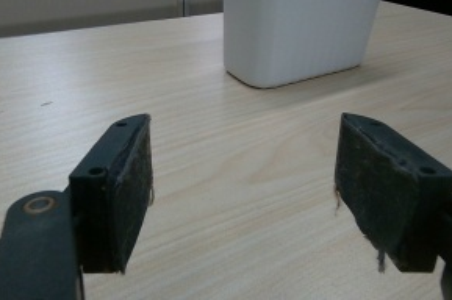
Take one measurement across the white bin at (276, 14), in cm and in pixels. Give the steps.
Physical span ~ 14.1 cm
Edge pixels: (224, 14), (374, 14)
Apparent span = 374 - 224 = 150 px
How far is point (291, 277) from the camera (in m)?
0.143
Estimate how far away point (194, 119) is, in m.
0.253
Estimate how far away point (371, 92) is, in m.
0.302
